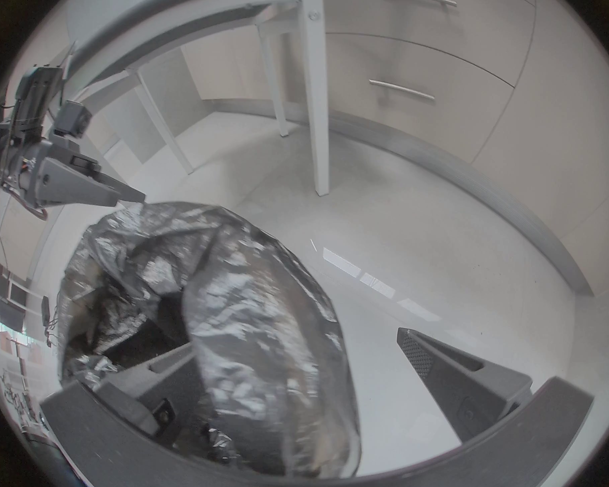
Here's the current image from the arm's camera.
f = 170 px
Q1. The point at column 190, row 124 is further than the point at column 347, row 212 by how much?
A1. About 36.8 centimeters

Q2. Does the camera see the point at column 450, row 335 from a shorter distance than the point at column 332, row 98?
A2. Yes

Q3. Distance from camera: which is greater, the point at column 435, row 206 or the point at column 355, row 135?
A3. The point at column 355, row 135

